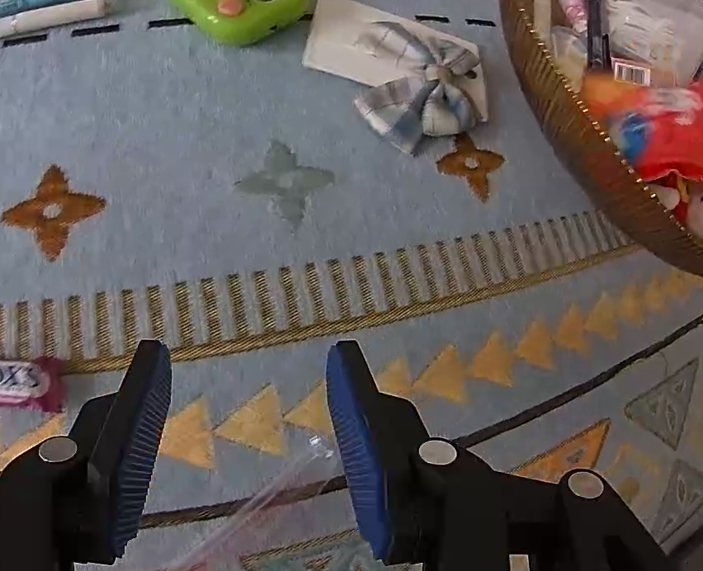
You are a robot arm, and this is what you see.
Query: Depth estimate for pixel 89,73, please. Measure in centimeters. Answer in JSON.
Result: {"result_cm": 20.1}
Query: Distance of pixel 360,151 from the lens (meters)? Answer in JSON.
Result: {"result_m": 0.232}
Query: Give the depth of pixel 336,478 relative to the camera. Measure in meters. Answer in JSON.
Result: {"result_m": 0.184}
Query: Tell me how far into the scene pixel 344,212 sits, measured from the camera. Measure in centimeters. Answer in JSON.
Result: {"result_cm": 21.9}
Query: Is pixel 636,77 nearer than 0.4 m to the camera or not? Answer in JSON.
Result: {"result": true}
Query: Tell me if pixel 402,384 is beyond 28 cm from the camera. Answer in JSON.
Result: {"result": false}
